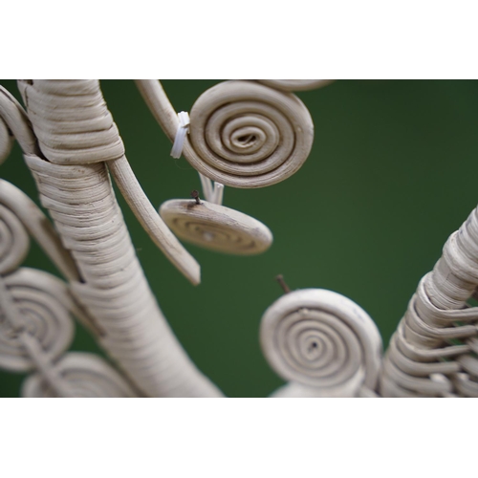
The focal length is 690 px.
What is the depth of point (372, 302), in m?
0.346
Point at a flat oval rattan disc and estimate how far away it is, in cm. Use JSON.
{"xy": [216, 227], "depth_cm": 32.5}
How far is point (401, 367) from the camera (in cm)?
34.4
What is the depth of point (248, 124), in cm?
29.5
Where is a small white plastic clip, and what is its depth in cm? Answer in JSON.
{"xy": [181, 134], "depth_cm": 29.9}
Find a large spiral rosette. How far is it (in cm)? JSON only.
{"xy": [249, 134], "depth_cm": 29.7}
